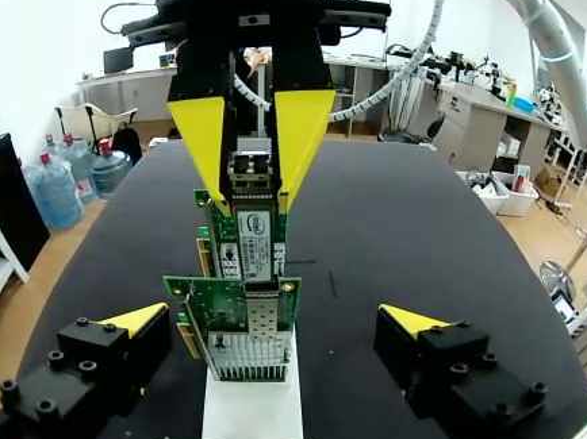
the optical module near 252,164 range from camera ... 3.6in
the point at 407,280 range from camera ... 12.7in
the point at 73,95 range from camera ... 71.7in
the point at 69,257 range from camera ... 47.5in
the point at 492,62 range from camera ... 81.1in
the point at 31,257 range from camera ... 43.5in
